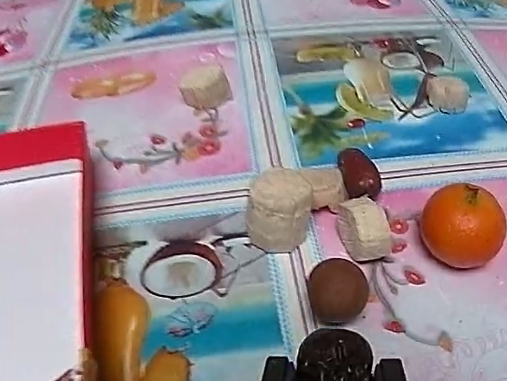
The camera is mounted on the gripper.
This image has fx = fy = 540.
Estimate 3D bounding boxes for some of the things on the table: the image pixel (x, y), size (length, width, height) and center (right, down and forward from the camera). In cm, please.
- beige cylindrical piece: [278, 209]; [2.4, 2.4, 2.5]; [1.1, 0.9, 21.8] cm

